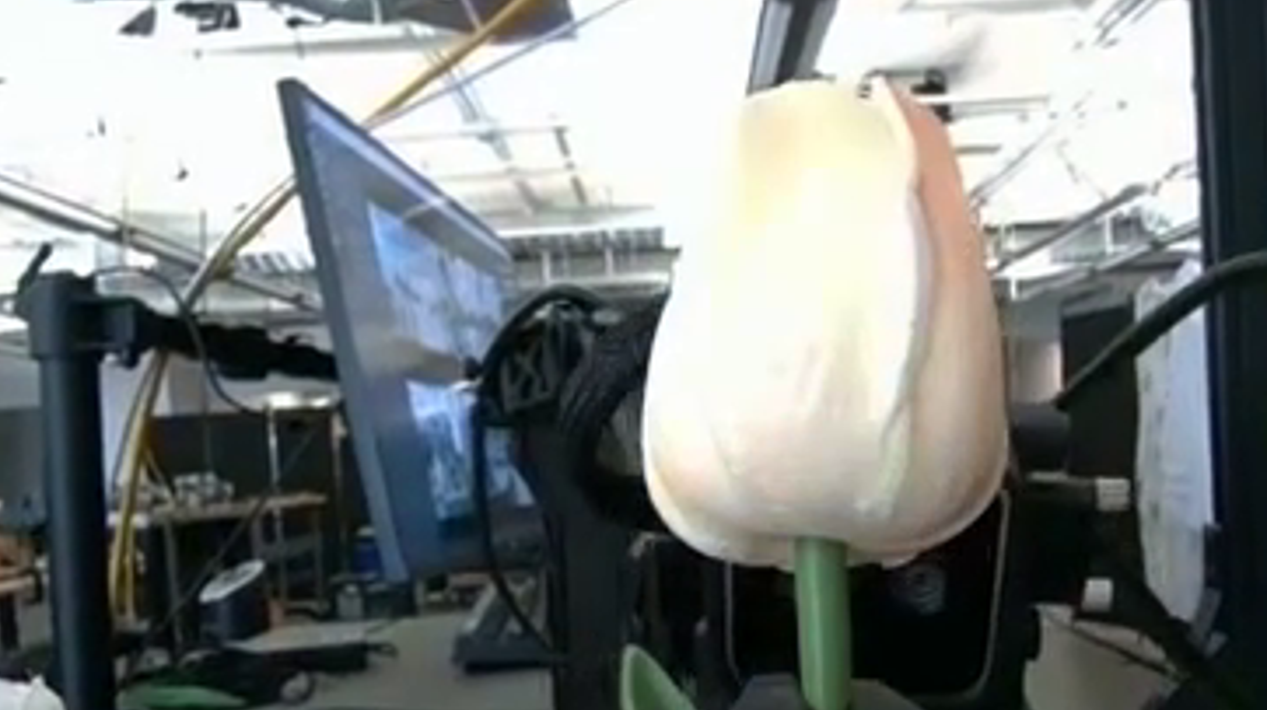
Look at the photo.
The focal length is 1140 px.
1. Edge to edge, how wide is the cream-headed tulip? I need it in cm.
2.9 centimetres.
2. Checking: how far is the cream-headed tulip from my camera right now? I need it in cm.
9.3 centimetres.
